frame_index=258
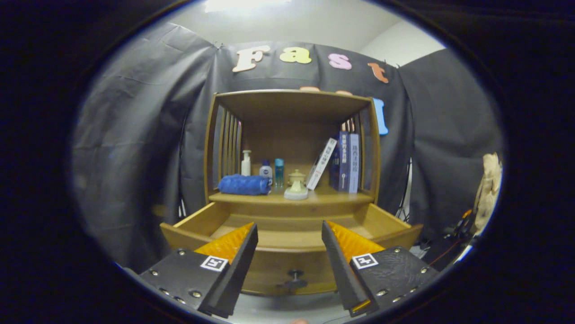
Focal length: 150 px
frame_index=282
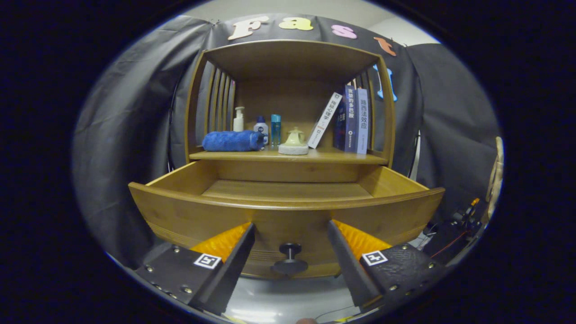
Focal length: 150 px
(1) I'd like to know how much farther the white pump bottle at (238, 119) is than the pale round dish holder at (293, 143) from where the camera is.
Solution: about 19.7 centimeters
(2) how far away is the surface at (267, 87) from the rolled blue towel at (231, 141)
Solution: about 42.0 centimeters
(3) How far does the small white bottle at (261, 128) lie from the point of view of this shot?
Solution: about 57.1 centimeters
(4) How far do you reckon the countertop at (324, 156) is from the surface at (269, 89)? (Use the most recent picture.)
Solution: about 50.1 centimeters
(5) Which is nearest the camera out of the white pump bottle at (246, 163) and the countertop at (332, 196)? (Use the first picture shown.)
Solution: the countertop
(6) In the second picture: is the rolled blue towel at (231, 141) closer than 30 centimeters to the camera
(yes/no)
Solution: no
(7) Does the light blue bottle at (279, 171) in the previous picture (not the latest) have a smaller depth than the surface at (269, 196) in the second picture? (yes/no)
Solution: no
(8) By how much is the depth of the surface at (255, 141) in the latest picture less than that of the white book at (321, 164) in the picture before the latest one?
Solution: 21.0 centimeters
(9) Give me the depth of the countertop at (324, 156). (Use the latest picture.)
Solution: about 34.1 centimeters
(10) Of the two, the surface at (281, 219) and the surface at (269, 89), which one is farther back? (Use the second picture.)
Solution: the surface at (269, 89)
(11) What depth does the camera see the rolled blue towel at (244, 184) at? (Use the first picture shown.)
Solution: about 45.6 centimeters
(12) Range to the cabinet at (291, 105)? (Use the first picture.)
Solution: about 52.1 centimeters
